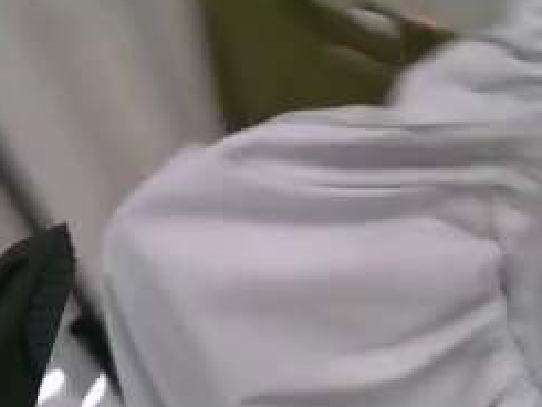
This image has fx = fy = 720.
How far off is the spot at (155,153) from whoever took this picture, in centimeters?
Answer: Approximately 134.1 cm.
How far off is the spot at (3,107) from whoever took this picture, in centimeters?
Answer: Approximately 121.0 cm.
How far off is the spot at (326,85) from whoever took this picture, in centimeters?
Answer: Approximately 62.9 cm.
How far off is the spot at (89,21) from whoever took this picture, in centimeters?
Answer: Approximately 118.2 cm.
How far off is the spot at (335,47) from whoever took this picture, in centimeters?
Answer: Approximately 59.4 cm.
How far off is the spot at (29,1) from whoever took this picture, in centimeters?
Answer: Approximately 113.7 cm.
